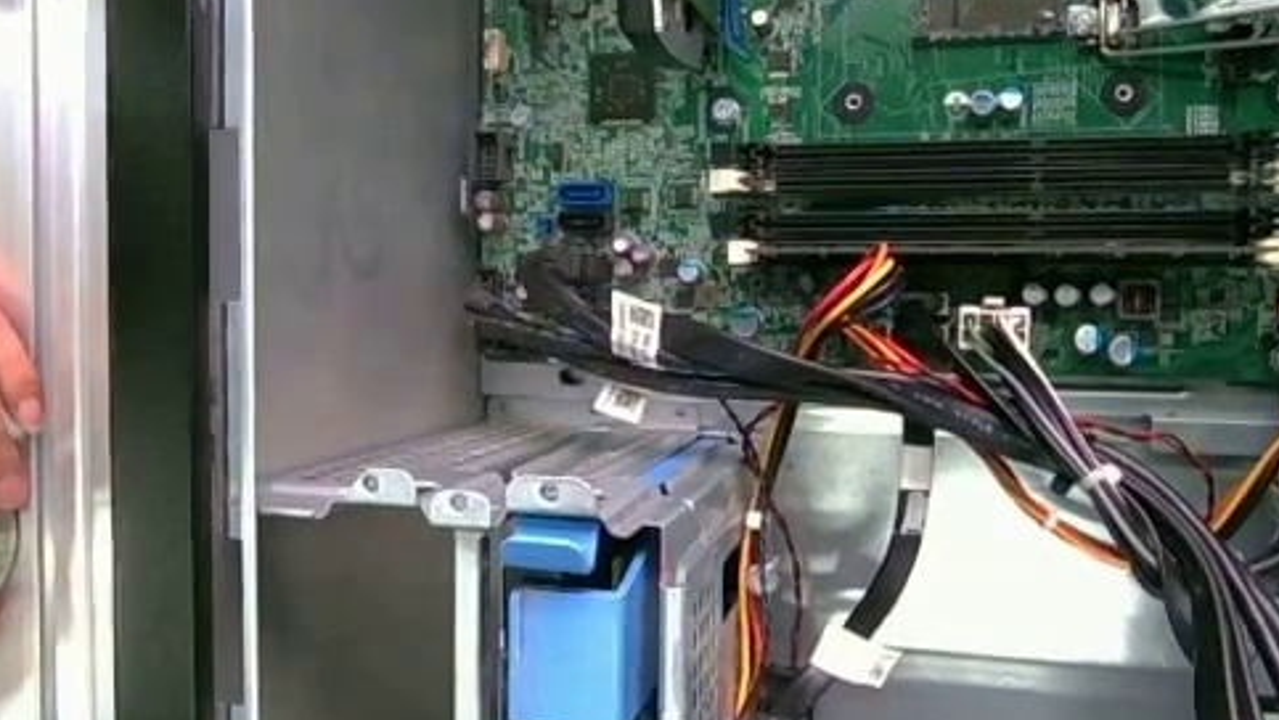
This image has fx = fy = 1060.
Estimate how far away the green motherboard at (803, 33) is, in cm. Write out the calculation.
Physical size ≈ 22.1 cm
Edges: (485, 29), (1247, 39)
Size in the image = √((1247 − 485)² + (39 − 29)²) = 762 px
Distance = focal length × physical size ÷ size in the image = 1060 × 22.1 ÷ 762 = 30.7 cm
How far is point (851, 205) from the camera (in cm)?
31.1
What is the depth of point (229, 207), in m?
0.19
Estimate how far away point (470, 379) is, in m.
0.34
